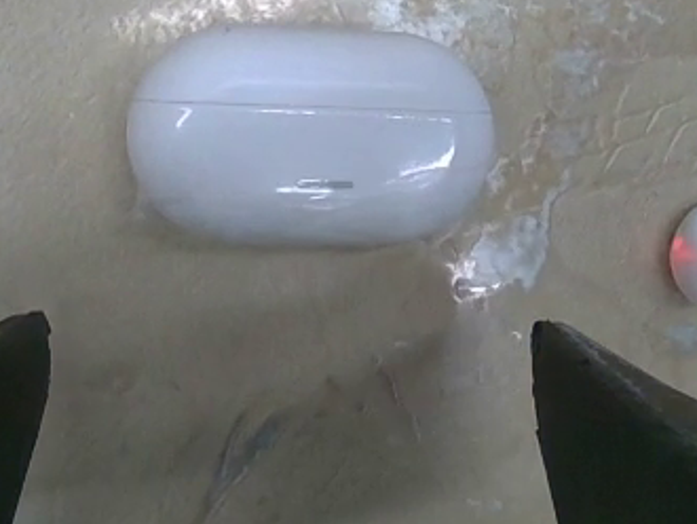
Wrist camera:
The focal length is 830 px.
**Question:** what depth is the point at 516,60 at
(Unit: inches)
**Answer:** 6.7 in

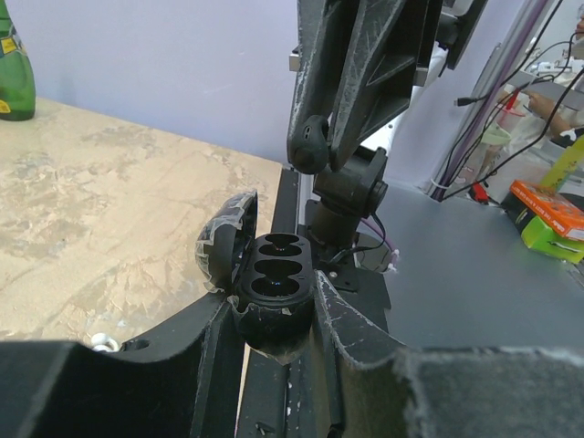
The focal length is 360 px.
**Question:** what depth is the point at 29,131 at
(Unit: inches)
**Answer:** 21.8 in

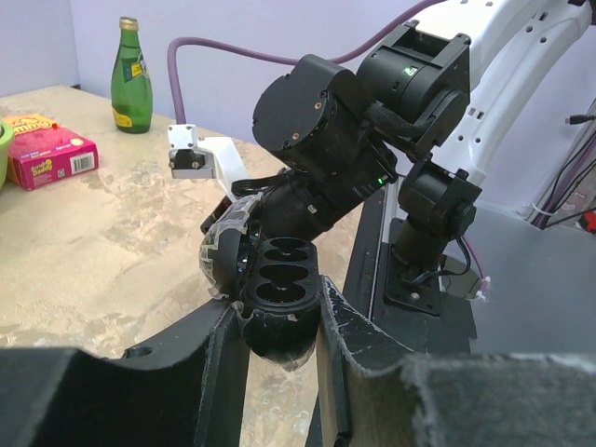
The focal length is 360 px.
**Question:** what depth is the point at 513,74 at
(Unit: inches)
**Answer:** 14.7 in

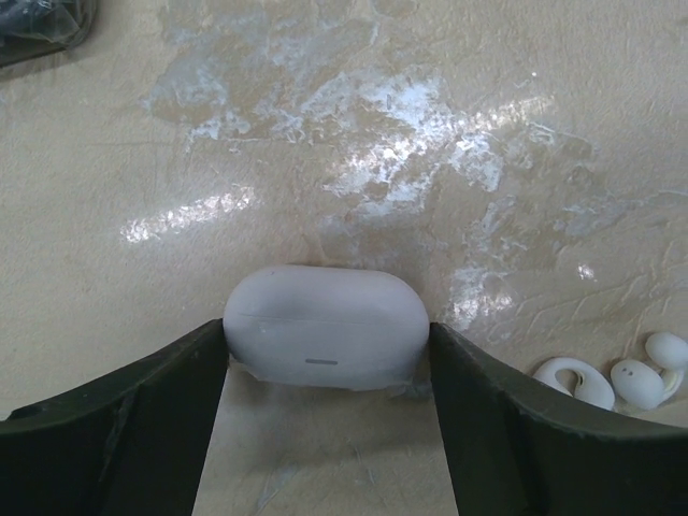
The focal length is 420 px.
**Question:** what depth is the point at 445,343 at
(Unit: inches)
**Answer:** 4.9 in

